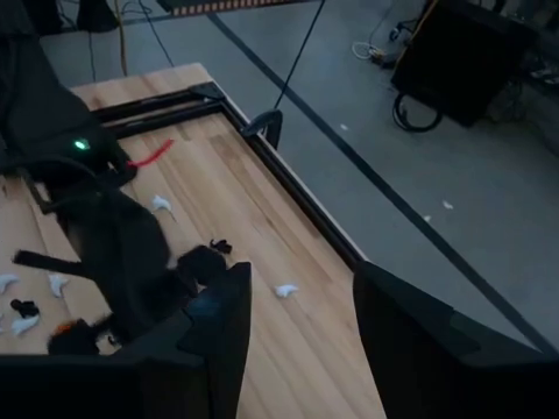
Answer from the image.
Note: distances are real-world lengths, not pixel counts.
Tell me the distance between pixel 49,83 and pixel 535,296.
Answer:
approximately 2.00 m
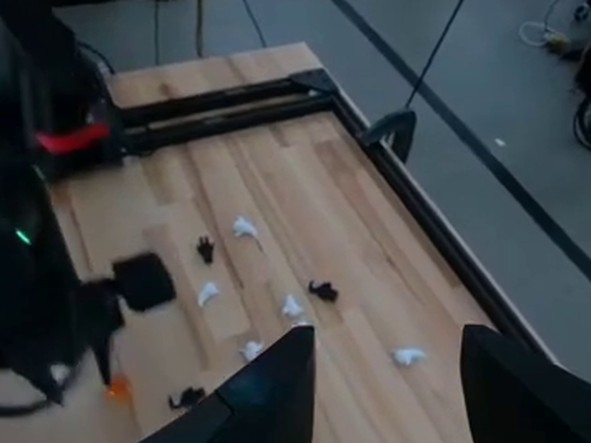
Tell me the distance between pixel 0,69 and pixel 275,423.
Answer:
approximately 0.34 m
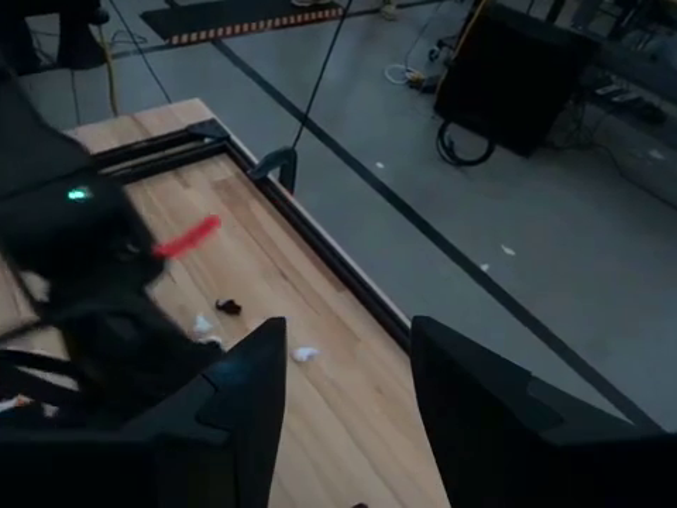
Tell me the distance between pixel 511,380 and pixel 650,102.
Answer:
approximately 3.05 m
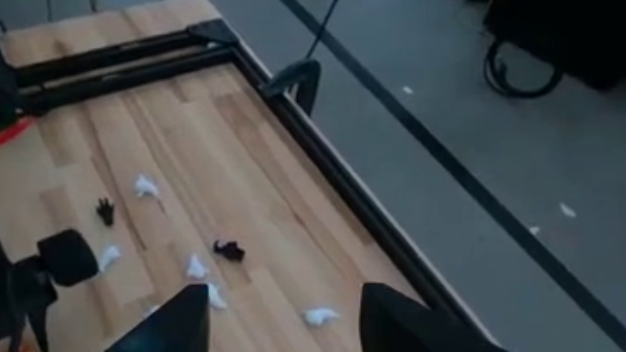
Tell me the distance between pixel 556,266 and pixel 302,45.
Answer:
approximately 1.27 m
